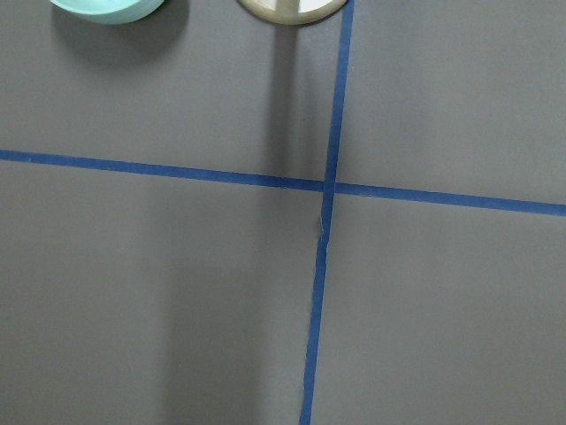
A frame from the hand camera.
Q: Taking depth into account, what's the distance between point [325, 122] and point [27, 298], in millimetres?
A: 326 millimetres.
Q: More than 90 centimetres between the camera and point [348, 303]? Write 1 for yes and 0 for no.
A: 0
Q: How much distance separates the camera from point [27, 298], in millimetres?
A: 386 millimetres.
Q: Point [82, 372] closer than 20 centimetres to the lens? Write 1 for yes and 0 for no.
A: 0
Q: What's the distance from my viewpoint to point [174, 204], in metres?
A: 0.383 metres.
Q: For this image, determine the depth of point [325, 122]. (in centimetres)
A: 37.9 centimetres.
